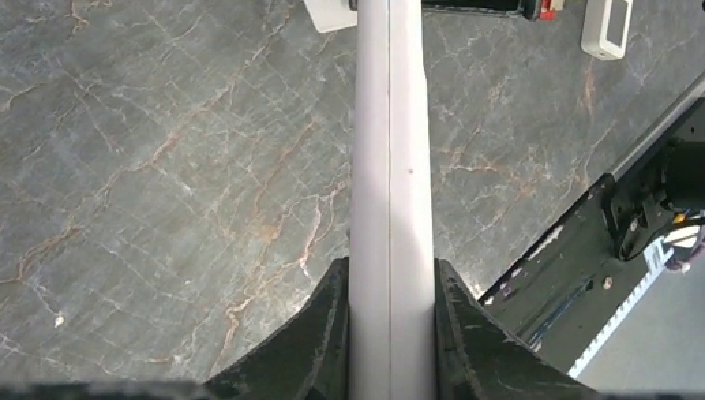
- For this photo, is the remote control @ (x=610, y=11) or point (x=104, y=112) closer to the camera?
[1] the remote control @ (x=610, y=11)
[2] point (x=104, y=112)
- 2
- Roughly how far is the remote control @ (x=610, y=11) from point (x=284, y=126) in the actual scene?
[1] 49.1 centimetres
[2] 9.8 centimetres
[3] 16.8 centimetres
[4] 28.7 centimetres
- 4
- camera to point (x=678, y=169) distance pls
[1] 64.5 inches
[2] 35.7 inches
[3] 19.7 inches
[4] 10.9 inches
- 3
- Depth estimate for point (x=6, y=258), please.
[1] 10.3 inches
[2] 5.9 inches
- 1
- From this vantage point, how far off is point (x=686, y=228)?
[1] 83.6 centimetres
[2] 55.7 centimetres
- 2
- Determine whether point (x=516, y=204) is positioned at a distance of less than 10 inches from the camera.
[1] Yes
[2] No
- 2
